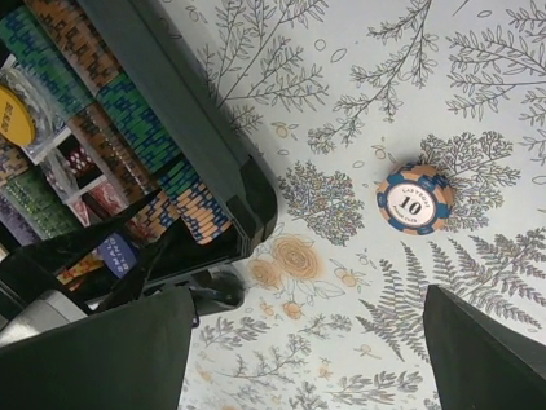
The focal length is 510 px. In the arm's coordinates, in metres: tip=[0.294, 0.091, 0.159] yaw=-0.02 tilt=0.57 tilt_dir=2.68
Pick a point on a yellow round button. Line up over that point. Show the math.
Yellow round button: at (9, 115)
Spot straight below the gripper: (455, 117)
Offset right in the picture ≈ -0.314 m
Offset up in the picture ≈ -0.050 m
Picture right, in the arm's axes = (cos(yaw), sin(yaw)) = (cos(-0.02), sin(-0.02)) = (1.000, -0.020)
Picture up, in the arm's axes = (-sin(yaw), cos(yaw)) = (0.020, 1.000)
Move = offset right * picture right + offset up * picture up = -0.314 * (1.000, -0.020) + (-0.050) * (0.020, 1.000) = (-0.315, -0.044) m
Goal = tip + move = (0.294, 0.091) + (-0.315, -0.044) = (-0.021, 0.047) m
Distance to move = sqrt((-0.315)^2 + (-0.044)^2) = 0.318 m
Lined up before moving (within 0.02 m)? 0.318 >= 0.02, so no
